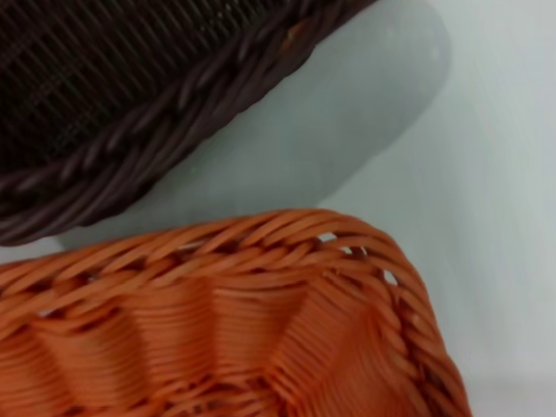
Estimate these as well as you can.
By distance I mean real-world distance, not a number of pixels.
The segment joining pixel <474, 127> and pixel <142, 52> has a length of 14.7 cm.
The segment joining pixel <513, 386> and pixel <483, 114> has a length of 12.2 cm.
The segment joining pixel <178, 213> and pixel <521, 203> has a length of 15.2 cm.
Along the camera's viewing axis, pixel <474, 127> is 26.6 cm out.
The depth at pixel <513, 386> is 26.7 cm.
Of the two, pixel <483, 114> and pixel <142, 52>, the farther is pixel <483, 114>.
